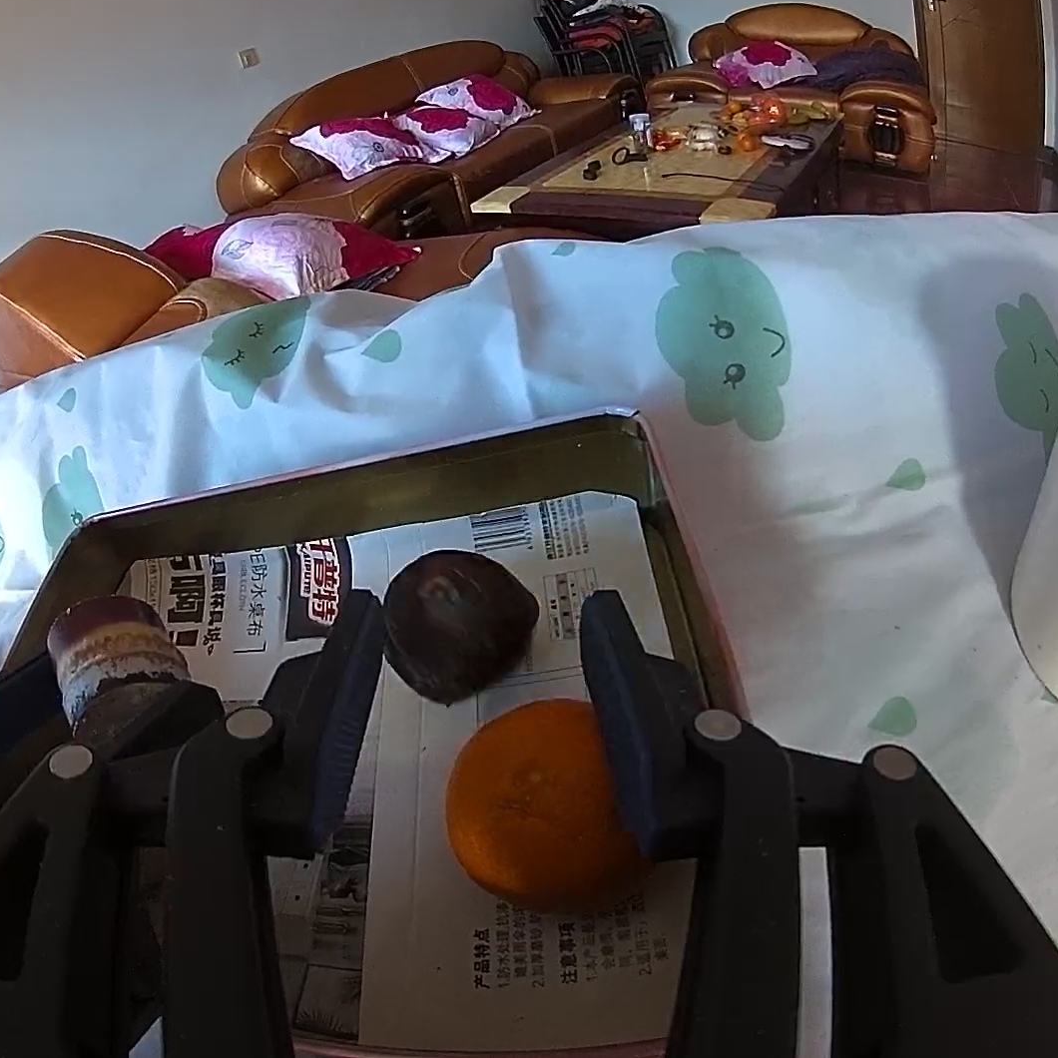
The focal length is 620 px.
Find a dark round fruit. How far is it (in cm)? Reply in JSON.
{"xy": [461, 619], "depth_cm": 14.8}
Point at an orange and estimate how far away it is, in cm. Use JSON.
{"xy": [533, 822], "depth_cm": 9.5}
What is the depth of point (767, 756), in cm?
6.4
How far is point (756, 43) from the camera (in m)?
2.582
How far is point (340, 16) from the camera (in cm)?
248.4
